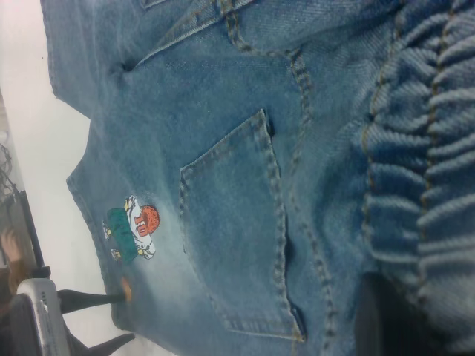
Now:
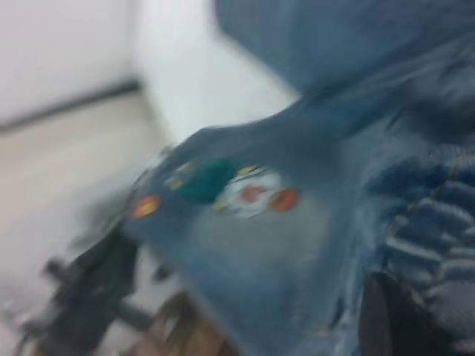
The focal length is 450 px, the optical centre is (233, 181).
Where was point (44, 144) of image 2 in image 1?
out of view
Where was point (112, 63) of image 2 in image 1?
out of view
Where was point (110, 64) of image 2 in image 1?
out of view
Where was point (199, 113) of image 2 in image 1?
[41, 124]
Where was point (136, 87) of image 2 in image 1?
out of view
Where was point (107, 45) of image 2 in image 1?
out of view
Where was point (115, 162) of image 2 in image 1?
out of view
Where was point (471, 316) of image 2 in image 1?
on the gripper
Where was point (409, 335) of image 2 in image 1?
on the gripper
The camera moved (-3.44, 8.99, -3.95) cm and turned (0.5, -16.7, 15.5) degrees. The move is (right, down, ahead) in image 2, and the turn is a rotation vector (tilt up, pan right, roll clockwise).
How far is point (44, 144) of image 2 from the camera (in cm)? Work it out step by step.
Same point in image 1: out of view, so can't triangulate
Estimated depth: about 103.3 cm
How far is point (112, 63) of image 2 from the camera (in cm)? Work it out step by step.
Same point in image 1: out of view, so can't triangulate
Estimated depth: about 98.8 cm
